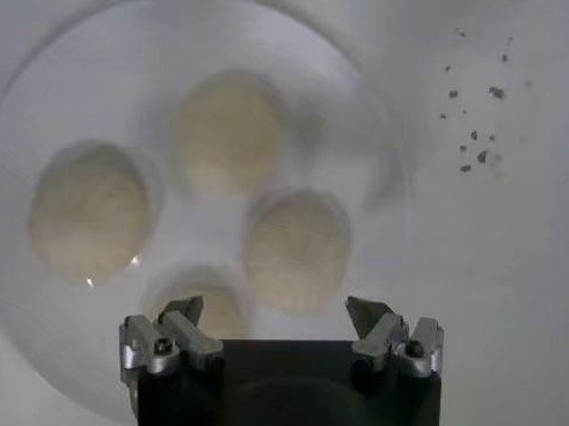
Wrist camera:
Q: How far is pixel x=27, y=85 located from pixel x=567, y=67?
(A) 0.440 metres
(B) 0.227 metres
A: A
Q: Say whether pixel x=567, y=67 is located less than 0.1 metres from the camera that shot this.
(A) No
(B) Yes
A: A
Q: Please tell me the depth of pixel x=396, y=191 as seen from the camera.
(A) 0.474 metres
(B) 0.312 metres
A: B
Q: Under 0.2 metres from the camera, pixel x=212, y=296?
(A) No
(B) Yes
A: A
